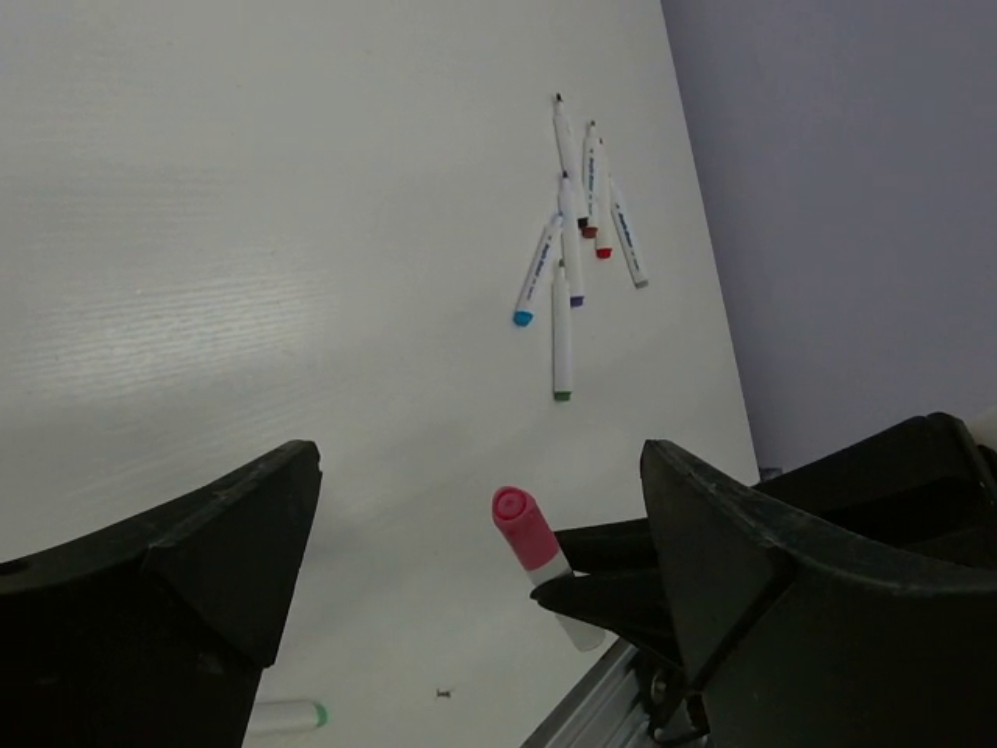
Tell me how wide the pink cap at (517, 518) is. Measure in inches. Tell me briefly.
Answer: The estimated width of the pink cap at (517, 518) is 0.4 in.
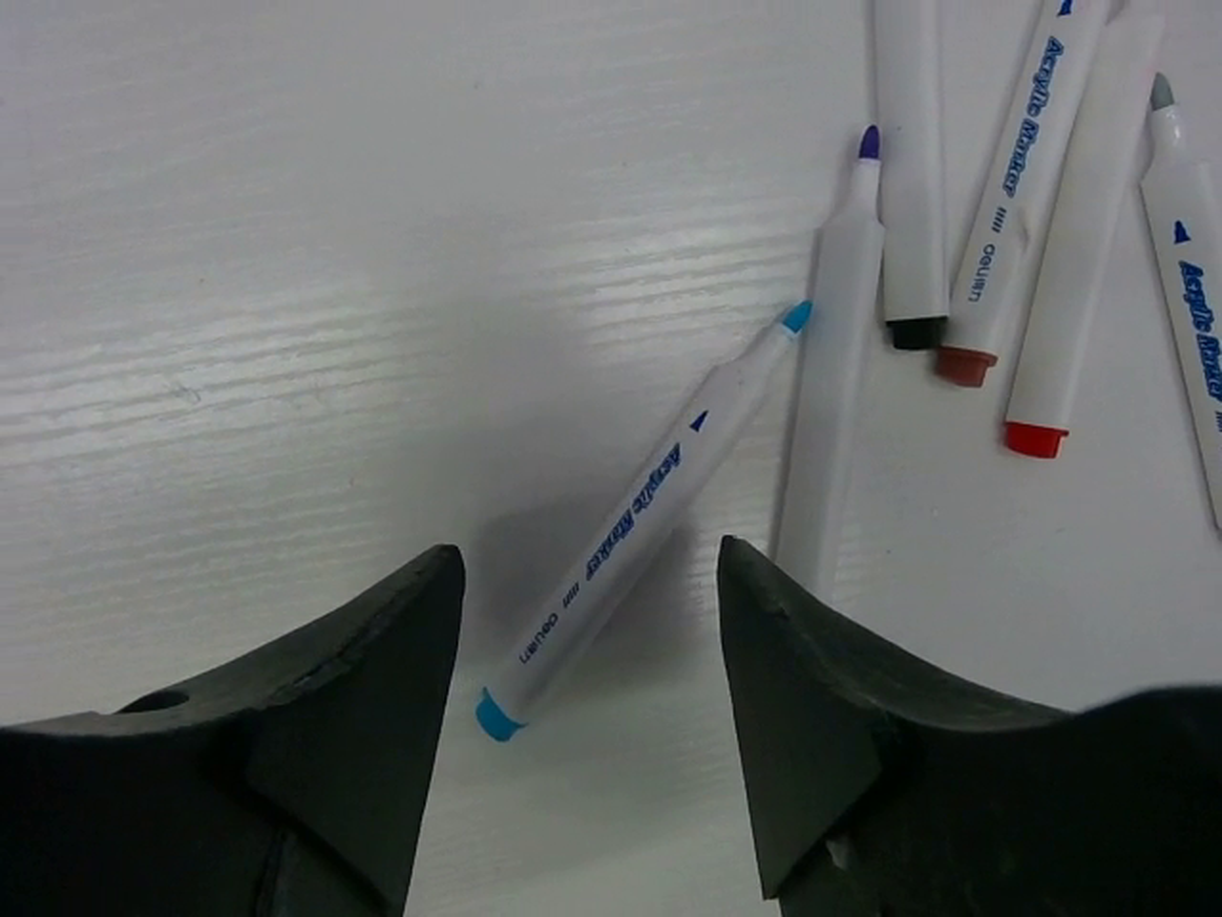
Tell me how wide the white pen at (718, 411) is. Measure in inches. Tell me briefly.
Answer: The estimated width of the white pen at (718, 411) is 0.5 in.
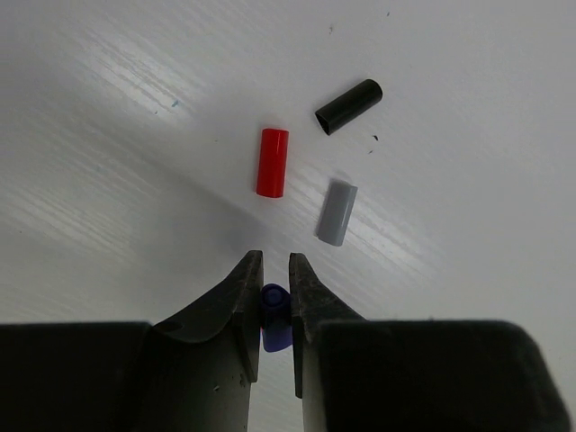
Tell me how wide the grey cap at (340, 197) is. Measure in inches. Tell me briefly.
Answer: The estimated width of the grey cap at (340, 197) is 0.5 in.
